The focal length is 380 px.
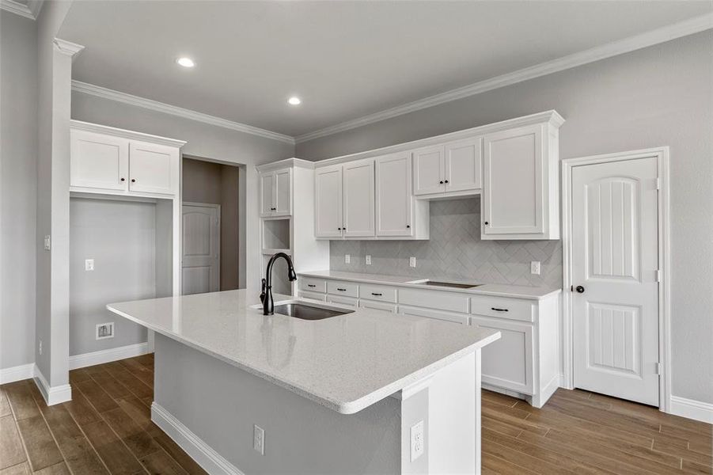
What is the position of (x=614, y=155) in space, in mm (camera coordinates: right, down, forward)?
(2031, -645, 2996)

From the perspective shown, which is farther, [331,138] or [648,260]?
[331,138]

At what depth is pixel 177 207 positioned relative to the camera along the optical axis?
4098 millimetres

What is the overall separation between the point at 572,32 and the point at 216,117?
153 inches

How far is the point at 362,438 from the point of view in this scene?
1.38m

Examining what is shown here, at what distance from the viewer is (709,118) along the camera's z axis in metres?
2.66

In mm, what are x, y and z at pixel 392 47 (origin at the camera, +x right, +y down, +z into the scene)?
(290, -1516, 3031)

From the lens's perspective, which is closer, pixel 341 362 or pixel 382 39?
pixel 341 362

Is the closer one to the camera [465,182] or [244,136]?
[465,182]

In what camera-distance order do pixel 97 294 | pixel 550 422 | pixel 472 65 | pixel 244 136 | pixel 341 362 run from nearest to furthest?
pixel 341 362 → pixel 550 422 → pixel 472 65 → pixel 97 294 → pixel 244 136

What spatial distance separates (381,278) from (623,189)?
7.63ft

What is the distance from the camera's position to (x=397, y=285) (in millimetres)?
3693

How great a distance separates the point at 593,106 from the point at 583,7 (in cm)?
88

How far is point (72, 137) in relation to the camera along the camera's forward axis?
10.9ft

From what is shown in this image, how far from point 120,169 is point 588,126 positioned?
4201 mm

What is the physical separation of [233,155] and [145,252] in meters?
1.62

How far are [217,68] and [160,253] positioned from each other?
219 centimetres

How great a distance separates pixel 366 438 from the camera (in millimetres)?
1365

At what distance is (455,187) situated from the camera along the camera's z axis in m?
3.55

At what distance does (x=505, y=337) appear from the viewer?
304cm

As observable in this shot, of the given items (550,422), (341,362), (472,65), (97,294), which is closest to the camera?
(341,362)

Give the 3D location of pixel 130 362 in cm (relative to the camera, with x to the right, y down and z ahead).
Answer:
(-240, 132, 404)

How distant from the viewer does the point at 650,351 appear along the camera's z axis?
2.86 m
